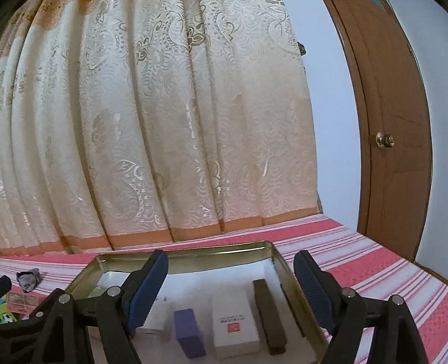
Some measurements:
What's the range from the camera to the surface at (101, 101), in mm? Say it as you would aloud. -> Three hundred eleven millimetres
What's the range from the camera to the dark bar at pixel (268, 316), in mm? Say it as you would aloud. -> One hundred forty-eight millimetres
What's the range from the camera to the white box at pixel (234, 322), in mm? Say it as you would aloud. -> One hundred forty-six millimetres
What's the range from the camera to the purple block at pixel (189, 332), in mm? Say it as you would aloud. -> One hundred twenty-four millimetres
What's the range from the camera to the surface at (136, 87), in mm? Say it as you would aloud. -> Three hundred sixty-one millimetres
